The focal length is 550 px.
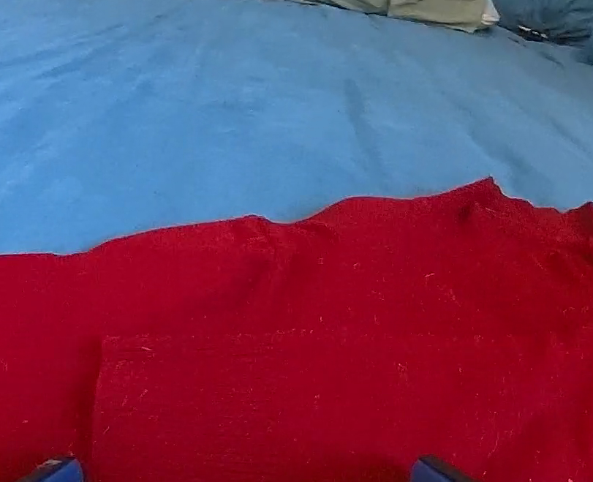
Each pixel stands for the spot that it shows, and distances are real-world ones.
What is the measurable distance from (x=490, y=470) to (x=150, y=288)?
0.12 meters

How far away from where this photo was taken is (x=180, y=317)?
0.552 ft

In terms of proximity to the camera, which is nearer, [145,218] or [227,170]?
[145,218]

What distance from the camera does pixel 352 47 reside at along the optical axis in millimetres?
619

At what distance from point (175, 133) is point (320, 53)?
0.30 metres

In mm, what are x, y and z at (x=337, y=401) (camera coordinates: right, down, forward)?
(12, 45, 149)

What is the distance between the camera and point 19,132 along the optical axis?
0.939ft

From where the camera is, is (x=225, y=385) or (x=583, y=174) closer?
(x=225, y=385)

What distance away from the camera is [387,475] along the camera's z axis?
13.2 cm

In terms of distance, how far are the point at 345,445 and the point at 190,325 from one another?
6.2 cm

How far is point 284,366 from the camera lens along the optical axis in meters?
0.16

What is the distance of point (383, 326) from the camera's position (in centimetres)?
18.2

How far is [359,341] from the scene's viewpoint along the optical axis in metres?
0.17

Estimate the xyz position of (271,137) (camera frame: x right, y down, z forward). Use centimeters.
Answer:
(-1.4, -6.3, 32.5)

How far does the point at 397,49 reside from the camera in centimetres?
66.3

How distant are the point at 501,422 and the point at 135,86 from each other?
33.3cm

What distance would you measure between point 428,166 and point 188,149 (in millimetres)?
146

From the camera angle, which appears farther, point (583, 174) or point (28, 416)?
point (583, 174)

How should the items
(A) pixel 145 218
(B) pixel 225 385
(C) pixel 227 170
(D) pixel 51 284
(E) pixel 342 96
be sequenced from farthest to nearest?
(E) pixel 342 96 > (C) pixel 227 170 > (A) pixel 145 218 > (D) pixel 51 284 > (B) pixel 225 385

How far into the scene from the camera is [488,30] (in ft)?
3.45

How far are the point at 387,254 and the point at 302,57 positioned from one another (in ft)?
1.18

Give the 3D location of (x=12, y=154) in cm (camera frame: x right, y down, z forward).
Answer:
(-15.1, -5.2, 26.2)

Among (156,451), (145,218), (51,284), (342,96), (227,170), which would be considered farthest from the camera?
(342,96)
